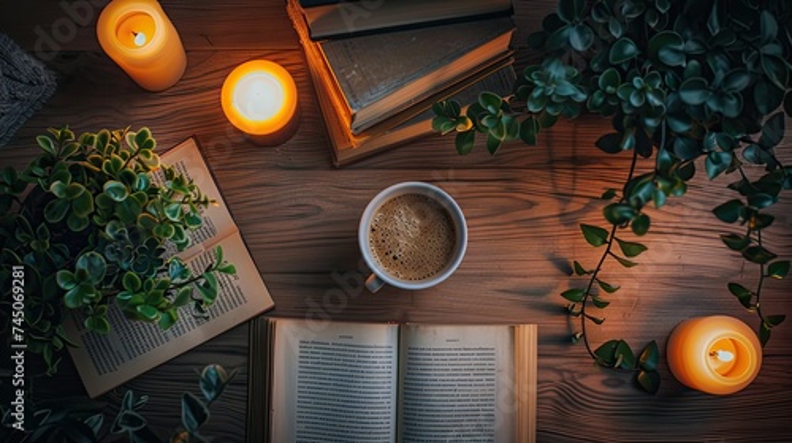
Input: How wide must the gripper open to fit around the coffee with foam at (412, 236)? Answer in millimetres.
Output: 73 millimetres
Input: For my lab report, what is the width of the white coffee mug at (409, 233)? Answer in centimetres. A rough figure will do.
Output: 9 centimetres
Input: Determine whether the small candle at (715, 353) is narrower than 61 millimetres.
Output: no
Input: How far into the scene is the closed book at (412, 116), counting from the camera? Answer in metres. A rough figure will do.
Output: 0.91 metres
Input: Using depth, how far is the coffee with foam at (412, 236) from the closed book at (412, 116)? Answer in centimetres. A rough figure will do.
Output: 10 centimetres
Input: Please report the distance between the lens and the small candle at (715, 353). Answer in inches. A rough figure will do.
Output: 35 inches
